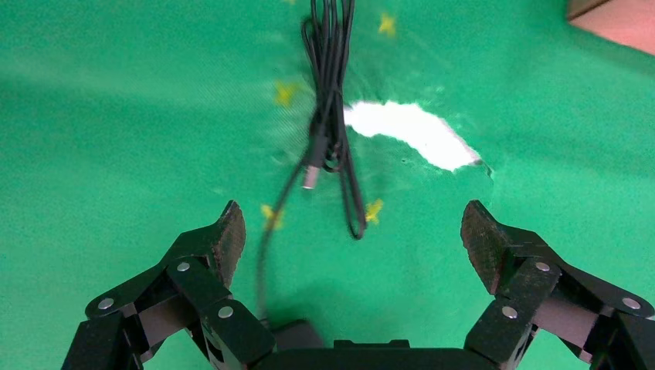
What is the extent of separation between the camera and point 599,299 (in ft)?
0.28

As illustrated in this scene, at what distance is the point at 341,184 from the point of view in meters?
0.20

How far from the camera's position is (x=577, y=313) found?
91mm

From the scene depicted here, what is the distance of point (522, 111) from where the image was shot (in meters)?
0.22

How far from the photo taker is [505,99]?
0.721 ft

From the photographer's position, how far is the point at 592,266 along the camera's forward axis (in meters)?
0.24
